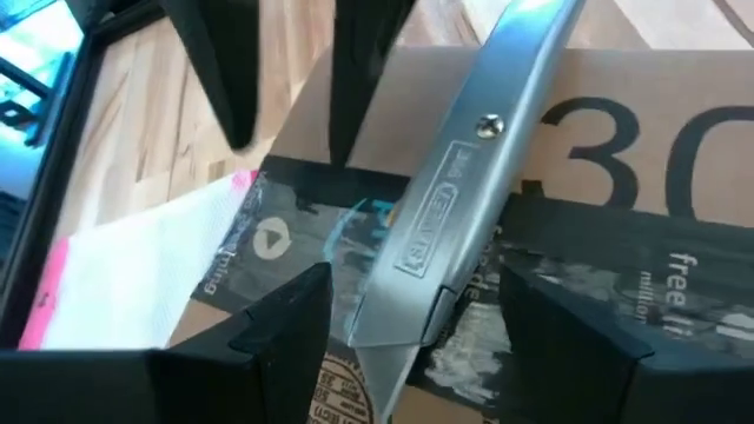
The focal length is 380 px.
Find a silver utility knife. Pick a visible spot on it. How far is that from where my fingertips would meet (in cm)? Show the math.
Where the fingertips would meet: pixel (415, 282), depth ≈ 11.0 cm
Silver utility knife: pixel (460, 187), depth ≈ 12.5 cm
Ahead = object depth - fingertip depth = 12.5 - 11.0 = 1.5 cm
Right of the fingertips ≈ 1.6 cm
Down from the fingertips ≈ -2.8 cm
Straight-line distance = √(ahead² + right² + down²) = √(1.5² + 1.6² + (-2.8)²) = 3.6 cm
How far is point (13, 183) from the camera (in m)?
2.067
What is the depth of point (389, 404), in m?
0.116
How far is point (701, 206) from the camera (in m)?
0.111
